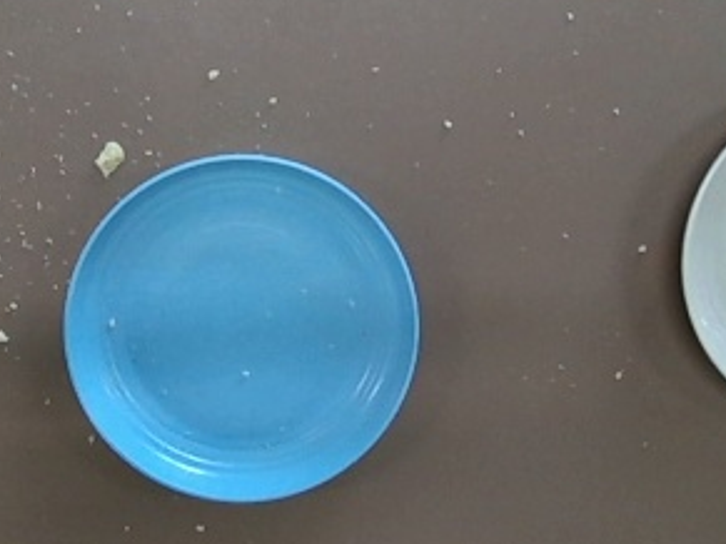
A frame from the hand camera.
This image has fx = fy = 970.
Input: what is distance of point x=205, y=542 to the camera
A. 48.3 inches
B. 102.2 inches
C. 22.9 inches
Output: C.
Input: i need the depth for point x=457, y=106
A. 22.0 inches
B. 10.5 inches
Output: A.
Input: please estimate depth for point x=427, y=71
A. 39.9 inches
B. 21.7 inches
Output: B.
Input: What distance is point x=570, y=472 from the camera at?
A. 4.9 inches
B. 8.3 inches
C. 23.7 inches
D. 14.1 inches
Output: C.
